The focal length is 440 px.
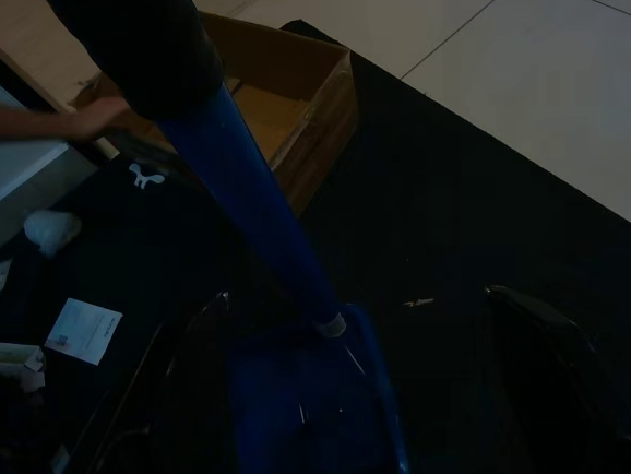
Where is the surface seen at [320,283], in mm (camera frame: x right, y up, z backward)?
(2, -21, -210)

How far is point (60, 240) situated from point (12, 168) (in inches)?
6.54

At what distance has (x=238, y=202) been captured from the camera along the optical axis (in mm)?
136

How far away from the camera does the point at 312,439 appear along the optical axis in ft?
2.07

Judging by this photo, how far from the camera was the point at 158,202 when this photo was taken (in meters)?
0.86

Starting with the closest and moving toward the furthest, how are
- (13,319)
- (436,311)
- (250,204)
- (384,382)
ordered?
(250,204) < (384,382) < (436,311) < (13,319)

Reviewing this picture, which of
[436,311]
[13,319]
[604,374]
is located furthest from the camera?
[13,319]

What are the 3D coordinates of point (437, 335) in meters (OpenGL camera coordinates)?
(0.176, -0.142, -0.648)

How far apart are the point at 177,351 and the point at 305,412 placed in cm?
60.6

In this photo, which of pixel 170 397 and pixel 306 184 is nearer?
pixel 170 397

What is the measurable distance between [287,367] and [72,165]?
61.0cm

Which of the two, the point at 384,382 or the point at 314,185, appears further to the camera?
the point at 314,185

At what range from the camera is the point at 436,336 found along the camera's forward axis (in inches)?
25.49

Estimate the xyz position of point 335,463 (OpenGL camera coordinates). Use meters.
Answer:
(0.027, -0.305, -0.612)

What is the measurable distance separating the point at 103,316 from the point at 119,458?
79.6 centimetres

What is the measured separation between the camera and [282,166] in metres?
0.65

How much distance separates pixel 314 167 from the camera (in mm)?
757

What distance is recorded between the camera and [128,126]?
0.74 metres

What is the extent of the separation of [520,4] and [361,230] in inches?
26.17

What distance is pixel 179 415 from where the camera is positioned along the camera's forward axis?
0.08 m

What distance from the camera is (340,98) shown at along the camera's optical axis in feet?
2.40

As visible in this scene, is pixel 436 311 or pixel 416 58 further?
pixel 416 58

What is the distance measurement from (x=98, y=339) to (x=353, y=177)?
51.7 centimetres
